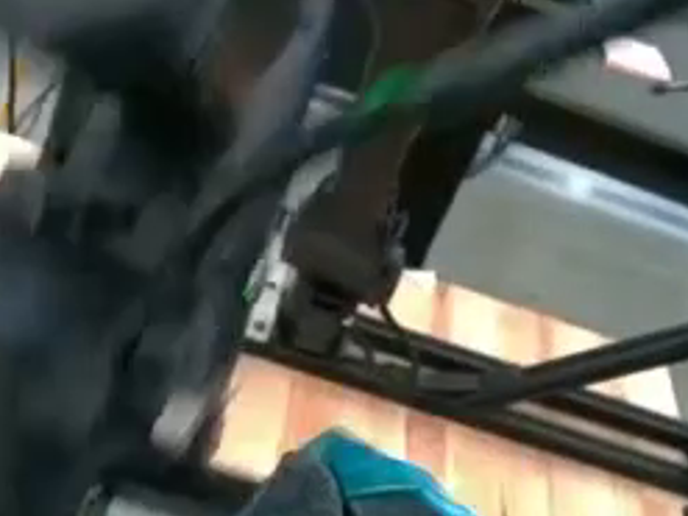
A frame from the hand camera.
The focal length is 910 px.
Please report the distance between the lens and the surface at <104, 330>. 14.5 centimetres
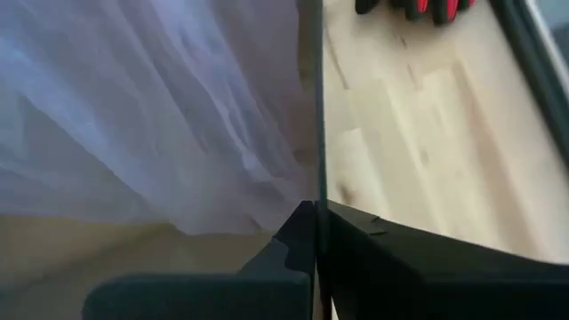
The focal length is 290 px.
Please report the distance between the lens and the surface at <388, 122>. 32.8 centimetres
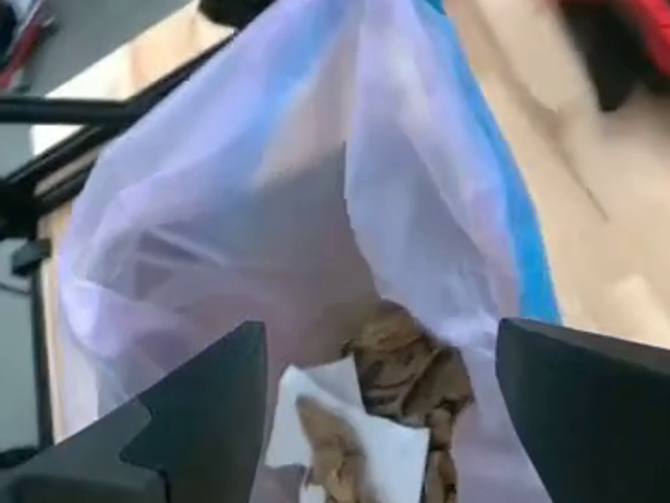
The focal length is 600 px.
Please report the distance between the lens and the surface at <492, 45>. 54.4 centimetres
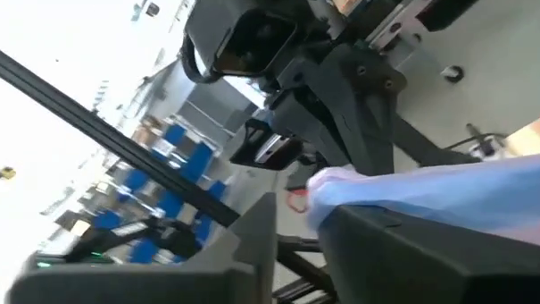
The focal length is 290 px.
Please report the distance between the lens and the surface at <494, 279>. 3.9 centimetres
